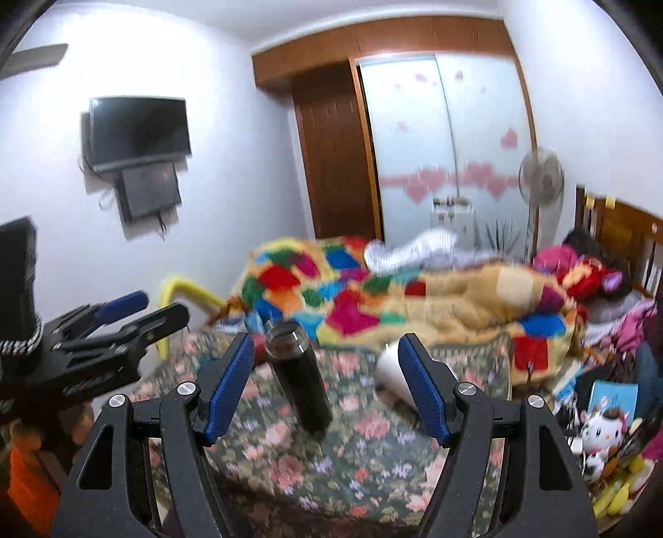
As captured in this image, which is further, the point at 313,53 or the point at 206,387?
the point at 313,53

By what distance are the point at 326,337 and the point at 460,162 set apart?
192.2 centimetres

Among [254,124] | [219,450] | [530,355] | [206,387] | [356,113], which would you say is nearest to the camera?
[206,387]

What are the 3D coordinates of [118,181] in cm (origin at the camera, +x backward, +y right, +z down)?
(-99.6, -111.1, -49.9)

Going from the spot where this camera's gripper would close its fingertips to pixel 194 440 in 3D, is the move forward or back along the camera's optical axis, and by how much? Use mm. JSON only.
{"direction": "back", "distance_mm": 76}

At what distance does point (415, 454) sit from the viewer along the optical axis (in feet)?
0.984

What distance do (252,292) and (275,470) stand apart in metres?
0.767

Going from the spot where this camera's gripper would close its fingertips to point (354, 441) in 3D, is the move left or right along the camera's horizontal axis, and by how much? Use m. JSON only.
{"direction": "right", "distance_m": 0.050}

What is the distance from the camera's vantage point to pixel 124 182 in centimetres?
99.2

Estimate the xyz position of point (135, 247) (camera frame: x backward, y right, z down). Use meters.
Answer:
(-1.163, -1.063, -0.149)

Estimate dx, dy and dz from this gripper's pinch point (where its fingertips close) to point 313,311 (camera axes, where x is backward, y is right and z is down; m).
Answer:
(-0.798, -0.034, 0.103)

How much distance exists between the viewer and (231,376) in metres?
0.087

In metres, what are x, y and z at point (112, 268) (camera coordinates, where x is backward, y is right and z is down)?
(-1.026, -1.119, -0.028)

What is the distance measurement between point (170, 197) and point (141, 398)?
1.199 meters

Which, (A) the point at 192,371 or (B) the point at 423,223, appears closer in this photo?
(A) the point at 192,371

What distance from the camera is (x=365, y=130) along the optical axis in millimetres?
1965

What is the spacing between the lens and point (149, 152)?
1.106m

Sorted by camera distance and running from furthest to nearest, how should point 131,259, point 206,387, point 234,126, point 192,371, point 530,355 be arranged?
point 234,126
point 131,259
point 192,371
point 530,355
point 206,387

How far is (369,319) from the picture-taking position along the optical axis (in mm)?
816

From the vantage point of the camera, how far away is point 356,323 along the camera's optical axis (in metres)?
0.793

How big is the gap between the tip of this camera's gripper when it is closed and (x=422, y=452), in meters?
0.330

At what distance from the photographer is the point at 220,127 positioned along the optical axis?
1.730 meters

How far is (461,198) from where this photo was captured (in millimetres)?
1819

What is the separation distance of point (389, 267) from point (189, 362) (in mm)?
849

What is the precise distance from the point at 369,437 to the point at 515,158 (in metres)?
2.334

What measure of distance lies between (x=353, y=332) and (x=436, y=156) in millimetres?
1841
